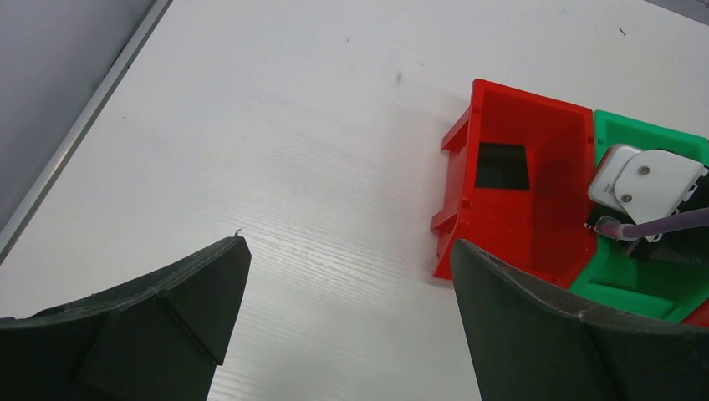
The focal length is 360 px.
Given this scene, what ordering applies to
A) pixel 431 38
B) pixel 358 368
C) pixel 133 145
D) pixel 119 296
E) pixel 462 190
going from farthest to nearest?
pixel 431 38 > pixel 133 145 > pixel 358 368 > pixel 462 190 > pixel 119 296

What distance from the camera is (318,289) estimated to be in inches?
13.06

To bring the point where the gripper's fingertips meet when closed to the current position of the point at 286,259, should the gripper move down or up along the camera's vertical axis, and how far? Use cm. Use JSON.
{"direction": "down", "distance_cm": 3.4}

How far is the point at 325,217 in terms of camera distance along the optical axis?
0.35m

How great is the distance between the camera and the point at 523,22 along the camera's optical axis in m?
0.46

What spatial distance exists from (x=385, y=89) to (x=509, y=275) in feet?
1.10

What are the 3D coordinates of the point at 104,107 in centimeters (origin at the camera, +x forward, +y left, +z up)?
(35.2, 25.0, 9.6)

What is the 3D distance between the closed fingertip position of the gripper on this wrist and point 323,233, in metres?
0.20

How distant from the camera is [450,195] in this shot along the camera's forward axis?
343 mm

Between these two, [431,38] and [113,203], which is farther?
[431,38]

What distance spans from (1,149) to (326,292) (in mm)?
313

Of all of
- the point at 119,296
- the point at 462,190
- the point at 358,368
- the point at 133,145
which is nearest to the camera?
the point at 119,296

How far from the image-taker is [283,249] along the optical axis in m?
0.34

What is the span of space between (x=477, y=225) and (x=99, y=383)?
347mm

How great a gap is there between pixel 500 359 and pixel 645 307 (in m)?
0.32

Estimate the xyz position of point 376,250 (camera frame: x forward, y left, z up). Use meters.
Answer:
(0.349, -0.016, -0.044)

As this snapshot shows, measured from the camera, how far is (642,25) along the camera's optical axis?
1.586 ft

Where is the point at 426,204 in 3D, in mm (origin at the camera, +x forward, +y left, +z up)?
(369, -68, 1)

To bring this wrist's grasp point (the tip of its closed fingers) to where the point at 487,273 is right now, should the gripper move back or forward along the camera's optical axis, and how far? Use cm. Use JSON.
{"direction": "back", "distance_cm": 4.5}

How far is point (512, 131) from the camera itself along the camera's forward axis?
380mm

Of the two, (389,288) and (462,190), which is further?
(389,288)

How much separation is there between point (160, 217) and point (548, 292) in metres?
0.33

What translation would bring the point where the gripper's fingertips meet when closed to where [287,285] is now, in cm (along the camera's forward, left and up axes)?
(17.9, 6.1, -5.6)

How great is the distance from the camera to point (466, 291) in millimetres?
125

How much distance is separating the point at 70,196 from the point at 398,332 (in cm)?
32.2

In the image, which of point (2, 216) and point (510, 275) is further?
point (2, 216)

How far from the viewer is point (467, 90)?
0.41m
